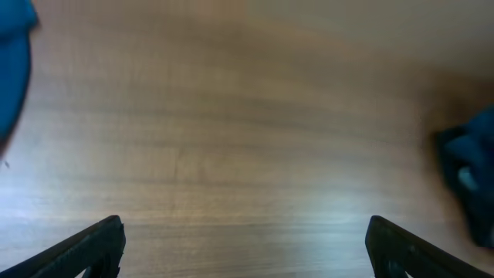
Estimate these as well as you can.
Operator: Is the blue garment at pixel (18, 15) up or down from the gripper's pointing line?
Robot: To aim directly at the blue garment at pixel (18, 15), the end effector must shift, in its own frame, up.
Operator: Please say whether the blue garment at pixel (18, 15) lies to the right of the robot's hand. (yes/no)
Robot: no
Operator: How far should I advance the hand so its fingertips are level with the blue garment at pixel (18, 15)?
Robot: The approach depth from the fingertips to the blue garment at pixel (18, 15) is about 28.8 centimetres.
